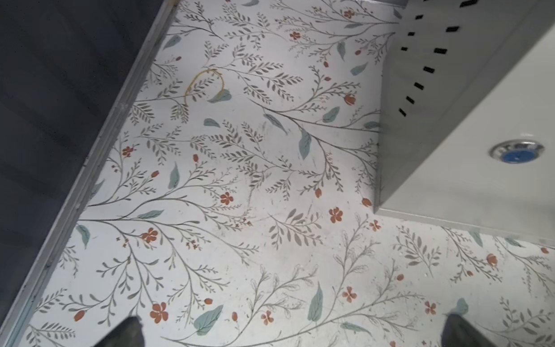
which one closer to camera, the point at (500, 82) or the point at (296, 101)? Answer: The point at (500, 82).
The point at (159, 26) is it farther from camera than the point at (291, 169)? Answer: Yes.
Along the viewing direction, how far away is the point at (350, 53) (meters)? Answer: Approximately 0.426 m.
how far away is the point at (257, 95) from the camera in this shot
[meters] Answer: Approximately 0.406 m.
